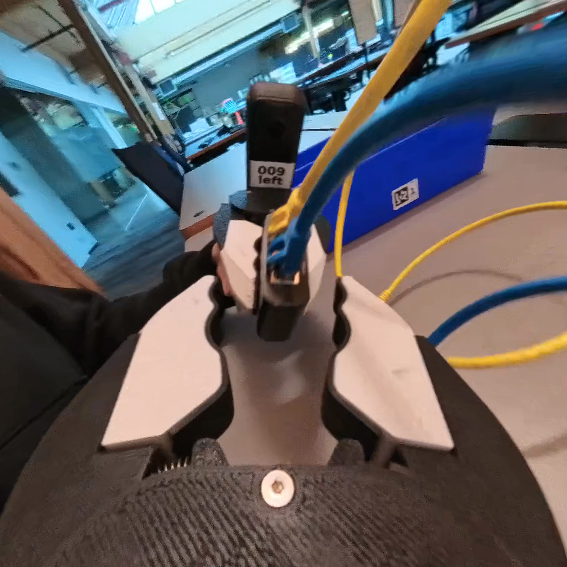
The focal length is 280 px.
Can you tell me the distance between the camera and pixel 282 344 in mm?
302

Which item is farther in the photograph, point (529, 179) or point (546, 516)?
point (529, 179)

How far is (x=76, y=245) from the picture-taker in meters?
4.415

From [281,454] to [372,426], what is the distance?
0.585ft

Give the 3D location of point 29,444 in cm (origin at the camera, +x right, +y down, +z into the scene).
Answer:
(-17.1, 10.9, 17.7)

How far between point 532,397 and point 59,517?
0.244 m

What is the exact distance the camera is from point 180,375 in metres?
0.075

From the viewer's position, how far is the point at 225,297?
0.998ft

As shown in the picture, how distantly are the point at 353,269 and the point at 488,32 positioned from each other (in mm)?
2064

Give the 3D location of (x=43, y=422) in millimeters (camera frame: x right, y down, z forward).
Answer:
(-176, 103, 194)

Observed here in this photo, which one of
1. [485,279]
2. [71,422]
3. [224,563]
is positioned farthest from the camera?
[485,279]

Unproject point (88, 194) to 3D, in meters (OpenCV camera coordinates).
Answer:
(-3.399, -1.527, 4.816)

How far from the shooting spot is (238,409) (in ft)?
0.840

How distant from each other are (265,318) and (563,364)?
0.206 meters

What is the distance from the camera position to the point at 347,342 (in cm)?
8.8

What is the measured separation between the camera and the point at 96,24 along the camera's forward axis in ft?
15.038

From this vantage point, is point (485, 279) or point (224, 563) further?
point (485, 279)

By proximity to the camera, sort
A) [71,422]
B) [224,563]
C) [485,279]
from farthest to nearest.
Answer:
[485,279] → [71,422] → [224,563]

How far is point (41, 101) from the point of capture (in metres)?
4.652

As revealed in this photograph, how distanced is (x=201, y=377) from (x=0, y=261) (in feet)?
2.601

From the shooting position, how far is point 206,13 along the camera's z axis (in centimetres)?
510.9

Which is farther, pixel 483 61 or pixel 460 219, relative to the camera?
pixel 460 219

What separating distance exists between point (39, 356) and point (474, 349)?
37.1 centimetres
